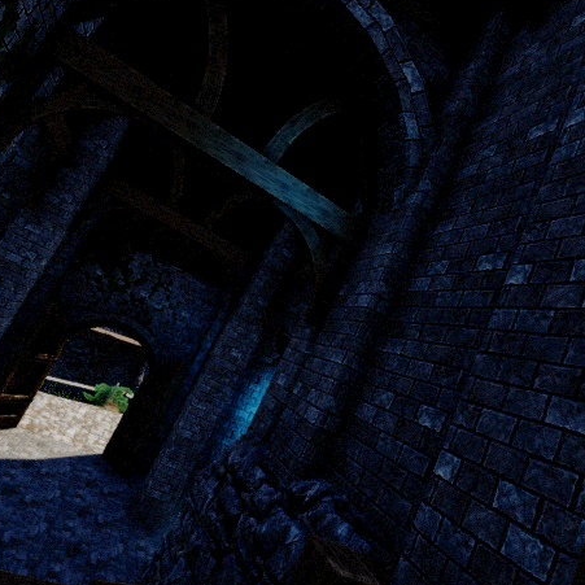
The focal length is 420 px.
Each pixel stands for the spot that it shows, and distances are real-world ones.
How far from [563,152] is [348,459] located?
11.3ft

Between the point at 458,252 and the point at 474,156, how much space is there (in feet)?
4.87

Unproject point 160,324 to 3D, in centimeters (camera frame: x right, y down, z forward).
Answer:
(-411, 102, 1332)

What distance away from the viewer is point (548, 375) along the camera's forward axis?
2.44 m

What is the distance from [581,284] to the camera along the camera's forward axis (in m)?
2.52

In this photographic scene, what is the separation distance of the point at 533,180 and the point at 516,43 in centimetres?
288

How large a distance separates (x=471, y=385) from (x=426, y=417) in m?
0.79

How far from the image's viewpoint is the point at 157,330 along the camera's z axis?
13.3m

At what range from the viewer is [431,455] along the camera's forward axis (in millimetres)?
3318

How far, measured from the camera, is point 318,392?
4.91m

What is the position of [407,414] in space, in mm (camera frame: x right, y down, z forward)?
(1083, 1133, 3799)

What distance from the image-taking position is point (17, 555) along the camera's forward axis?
7110 mm

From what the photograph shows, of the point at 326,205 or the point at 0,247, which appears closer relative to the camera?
the point at 326,205

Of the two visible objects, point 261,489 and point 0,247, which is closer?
point 261,489

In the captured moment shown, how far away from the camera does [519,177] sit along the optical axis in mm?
4025

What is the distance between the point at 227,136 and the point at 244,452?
163 inches

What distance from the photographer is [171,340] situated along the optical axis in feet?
44.1

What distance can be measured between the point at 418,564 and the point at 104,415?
16.7 metres

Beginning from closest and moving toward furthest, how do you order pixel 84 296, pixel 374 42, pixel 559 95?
pixel 559 95 → pixel 374 42 → pixel 84 296

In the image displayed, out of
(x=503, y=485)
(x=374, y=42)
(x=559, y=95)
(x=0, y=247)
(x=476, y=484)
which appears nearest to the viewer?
(x=503, y=485)

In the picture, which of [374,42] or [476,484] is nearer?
[476,484]

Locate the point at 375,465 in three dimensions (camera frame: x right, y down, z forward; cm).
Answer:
(79, 162, 386)

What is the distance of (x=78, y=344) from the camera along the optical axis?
31993 millimetres
